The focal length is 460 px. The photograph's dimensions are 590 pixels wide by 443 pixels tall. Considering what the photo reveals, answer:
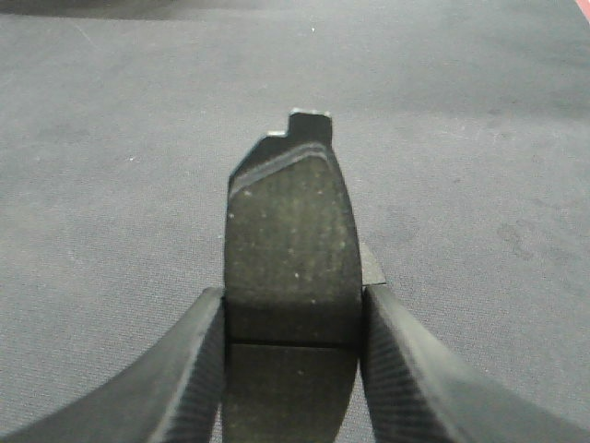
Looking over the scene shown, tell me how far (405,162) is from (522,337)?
0.227 meters

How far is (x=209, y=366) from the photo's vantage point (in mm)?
94

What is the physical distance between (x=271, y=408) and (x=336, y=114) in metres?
0.512

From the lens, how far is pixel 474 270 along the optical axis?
1.313ft

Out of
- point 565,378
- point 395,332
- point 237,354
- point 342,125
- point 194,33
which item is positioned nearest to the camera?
point 395,332

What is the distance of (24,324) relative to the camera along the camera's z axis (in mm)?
388

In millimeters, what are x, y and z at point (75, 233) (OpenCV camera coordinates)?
(-222, 28, 462)

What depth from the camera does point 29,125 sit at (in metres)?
0.620

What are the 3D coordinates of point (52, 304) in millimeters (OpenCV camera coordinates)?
(-213, 86, 402)

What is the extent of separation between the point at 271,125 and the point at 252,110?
0.048 m

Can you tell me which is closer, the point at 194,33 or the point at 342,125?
the point at 342,125

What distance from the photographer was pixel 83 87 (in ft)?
2.267

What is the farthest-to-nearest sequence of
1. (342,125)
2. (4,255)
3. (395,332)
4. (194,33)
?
(194,33), (342,125), (4,255), (395,332)

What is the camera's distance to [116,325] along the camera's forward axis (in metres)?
0.382

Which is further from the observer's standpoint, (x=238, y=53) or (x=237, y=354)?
(x=238, y=53)

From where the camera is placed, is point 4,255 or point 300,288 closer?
point 300,288

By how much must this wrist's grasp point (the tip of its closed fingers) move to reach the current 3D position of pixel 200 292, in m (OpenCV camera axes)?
(-0.084, 0.046, 0.282)

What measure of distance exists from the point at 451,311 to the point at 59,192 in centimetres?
42.6

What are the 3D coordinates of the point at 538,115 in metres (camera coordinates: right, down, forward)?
(0.300, -0.112, 0.569)

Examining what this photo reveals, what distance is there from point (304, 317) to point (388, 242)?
1.081ft

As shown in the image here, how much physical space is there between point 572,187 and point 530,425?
1.577ft

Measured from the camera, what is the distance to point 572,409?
0.311 meters

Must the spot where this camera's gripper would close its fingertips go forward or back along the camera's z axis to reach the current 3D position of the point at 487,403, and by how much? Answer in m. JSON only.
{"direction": "back", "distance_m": 0.052}

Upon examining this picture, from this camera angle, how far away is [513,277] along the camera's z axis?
39.3 centimetres

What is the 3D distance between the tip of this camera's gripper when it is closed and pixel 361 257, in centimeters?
28.6

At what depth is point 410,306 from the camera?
0.378m

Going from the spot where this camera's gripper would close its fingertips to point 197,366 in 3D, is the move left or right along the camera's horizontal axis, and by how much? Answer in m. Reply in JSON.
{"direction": "left", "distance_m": 0.018}
